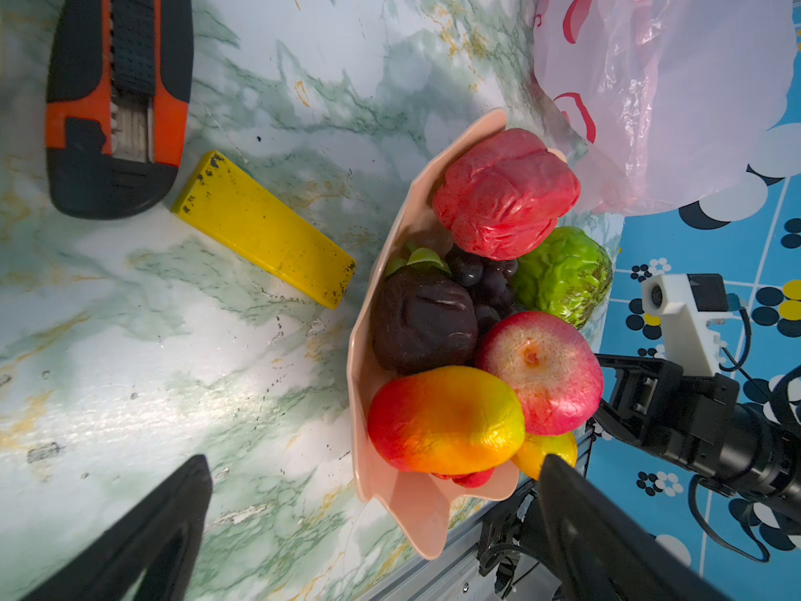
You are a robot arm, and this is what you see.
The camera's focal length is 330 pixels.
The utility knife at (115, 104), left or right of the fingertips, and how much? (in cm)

8.8 left

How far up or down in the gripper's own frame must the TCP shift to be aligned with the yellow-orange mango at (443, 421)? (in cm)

2.6 down

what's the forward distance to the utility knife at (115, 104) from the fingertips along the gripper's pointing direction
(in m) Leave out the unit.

0.069

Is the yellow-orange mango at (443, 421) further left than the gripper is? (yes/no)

no

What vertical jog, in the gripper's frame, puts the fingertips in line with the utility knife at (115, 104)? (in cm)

8.6 up

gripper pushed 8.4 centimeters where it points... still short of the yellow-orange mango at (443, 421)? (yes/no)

no

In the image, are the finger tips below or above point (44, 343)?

below

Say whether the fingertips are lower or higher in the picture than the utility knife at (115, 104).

lower

